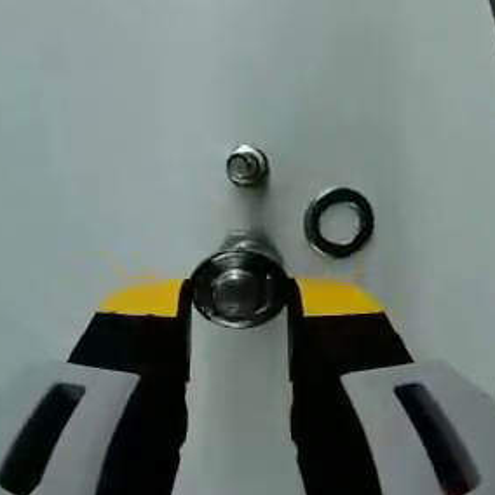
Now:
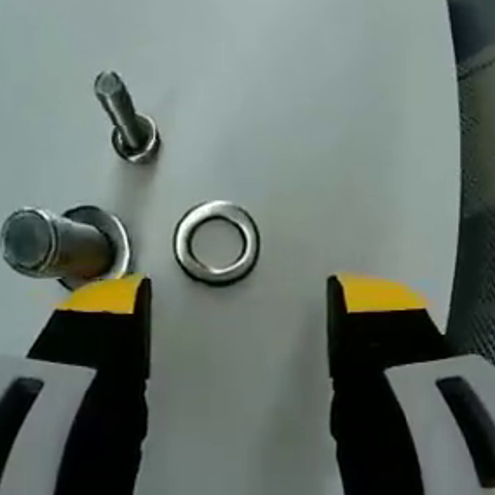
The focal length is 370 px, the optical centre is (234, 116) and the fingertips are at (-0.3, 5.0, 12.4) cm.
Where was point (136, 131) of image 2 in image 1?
[250, 167]
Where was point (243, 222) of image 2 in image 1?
[353, 199]
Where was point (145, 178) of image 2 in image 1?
[262, 193]
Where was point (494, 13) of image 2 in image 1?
out of view
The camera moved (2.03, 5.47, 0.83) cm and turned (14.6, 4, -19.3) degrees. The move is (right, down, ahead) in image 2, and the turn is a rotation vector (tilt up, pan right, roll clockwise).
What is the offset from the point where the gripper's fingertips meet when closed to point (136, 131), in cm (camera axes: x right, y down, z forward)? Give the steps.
Match in image 1: (250, 167)
Lens distortion: small
Without the rotation = (250, 167) rotated by (-14.6, -4, 19.3) degrees = (189, 265)
Shift in y = 265 - 131 = 134 px
Pixels from centre = 265 - 116 = 149 px
Depth = (focal length * move down - pixels from centre * move ahead) / shift = (370 * 5.47 - 149 * 0.83) / 134 = (2023.9 - 123.67) / 134 = 1900.23 / 134 = 14.2 cm
Right of the camera = (x - centre x) * depth / focal length = (136 - 234) * 14.2 / 370 = -3.8 cm
Down from the camera = (y - centre y) * depth / focal length = (131 - 116) * 14.2 / 370 = 0.6 cm
Offset = (right, down, depth) - fingertips = (-3.8, 0.6, 14.2) - (-0.3, 5.0, 12.4) = (-3.5, -4.4, 1.8) cm
Between the fingers? no
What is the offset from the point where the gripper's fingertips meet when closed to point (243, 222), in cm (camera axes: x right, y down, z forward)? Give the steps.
Match in image 1: (353, 199)
Lens distortion: small
Without the rotation = (353, 199) rotated by (-14.6, -4, 19.3) degrees = (283, 337)
Shift in y = 337 - 222 = 115 px
Pixels from centre = 337 - 116 = 221 px
Depth = (focal length * move down - pixels from centre * move ahead) / shift = (370 * 5.47 - 221 * 0.83) / 115 = (2023.9 - 183.43) / 115 = 1840.47 / 115 = 16.0 cm
Right of the camera = (x - centre x) * depth / focal length = (243 - 234) * 16.0 / 370 = 0.4 cm
Down from the camera = (y - centre y) * depth / focal length = (222 - 116) * 16.0 / 370 = 4.6 cm
Offset = (right, down, depth) - fingertips = (0.4, 4.6, 16.0) - (-0.3, 5.0, 12.4) = (0.7, -0.4, 3.6) cm
Between the fingers? no
